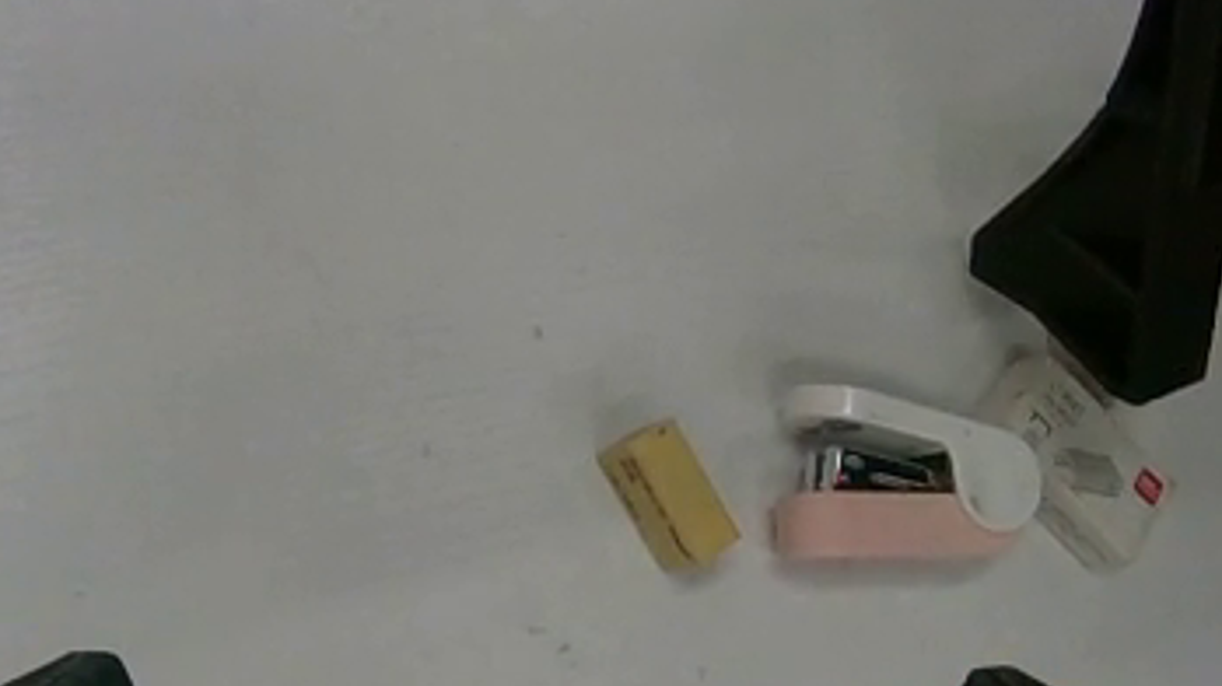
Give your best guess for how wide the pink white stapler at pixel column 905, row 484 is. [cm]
Approx. 3.7 cm.

